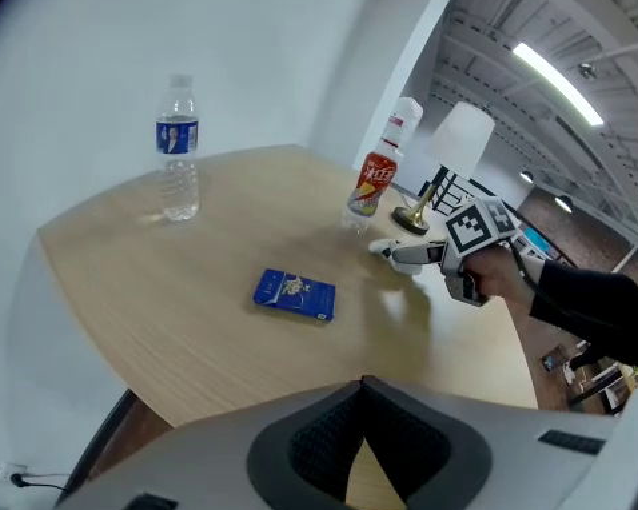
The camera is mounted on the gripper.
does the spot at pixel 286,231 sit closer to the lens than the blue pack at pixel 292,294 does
No

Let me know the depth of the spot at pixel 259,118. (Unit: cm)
Roughly 67.8 cm

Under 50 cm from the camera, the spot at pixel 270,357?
Yes

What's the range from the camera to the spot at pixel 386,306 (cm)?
Roughly 30.2 cm

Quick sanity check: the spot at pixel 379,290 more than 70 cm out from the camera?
No

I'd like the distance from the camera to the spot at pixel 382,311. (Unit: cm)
Roughly 29.1 cm

